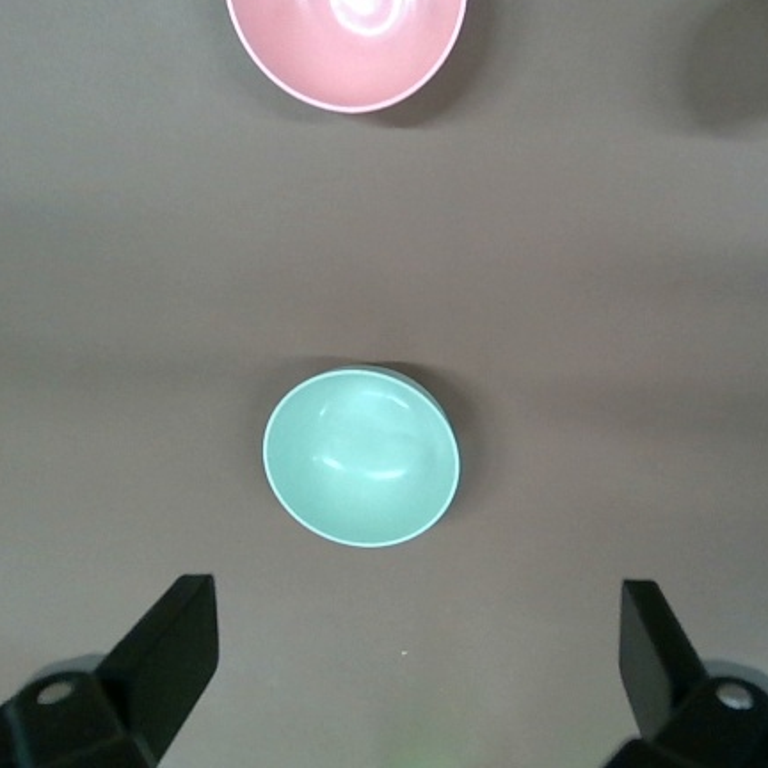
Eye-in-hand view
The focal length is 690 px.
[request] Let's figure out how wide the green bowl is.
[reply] Approx. 133 mm.
